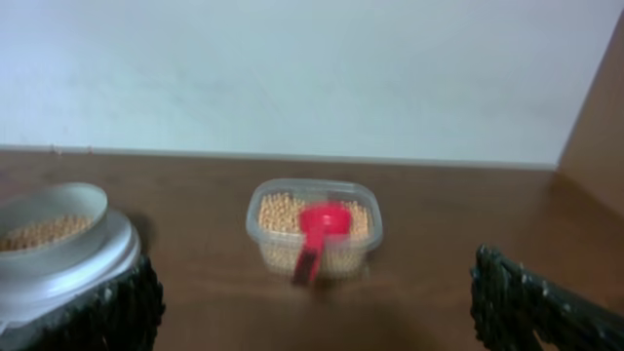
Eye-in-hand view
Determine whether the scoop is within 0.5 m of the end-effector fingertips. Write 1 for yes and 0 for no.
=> 1
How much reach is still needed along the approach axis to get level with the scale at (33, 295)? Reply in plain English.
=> Roughly 0.155 m.
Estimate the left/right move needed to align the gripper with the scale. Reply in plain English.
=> Roughly 0.270 m left.
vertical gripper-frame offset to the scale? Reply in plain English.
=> It's 0.164 m down.
